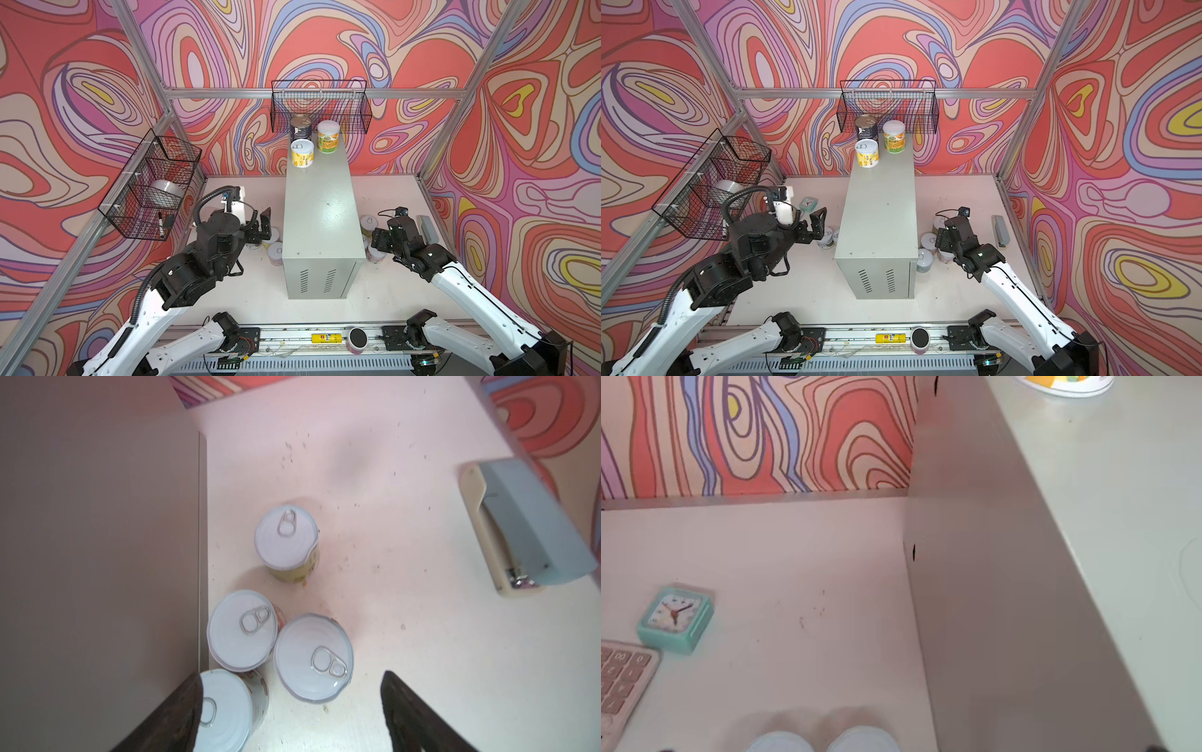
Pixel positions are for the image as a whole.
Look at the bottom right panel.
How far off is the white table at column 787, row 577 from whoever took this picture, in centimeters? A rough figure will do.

Depth: 61 centimeters.

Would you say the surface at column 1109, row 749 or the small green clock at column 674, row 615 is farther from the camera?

The small green clock at column 674, row 615, by depth.

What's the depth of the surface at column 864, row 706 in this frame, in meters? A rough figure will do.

0.51 meters or so.

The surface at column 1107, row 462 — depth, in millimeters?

The surface at column 1107, row 462 sits about 233 millimeters away.

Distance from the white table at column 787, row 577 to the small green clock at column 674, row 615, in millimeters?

I'd say 139 millimeters.

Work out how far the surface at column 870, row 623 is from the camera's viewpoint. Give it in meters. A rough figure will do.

0.58 meters, roughly.

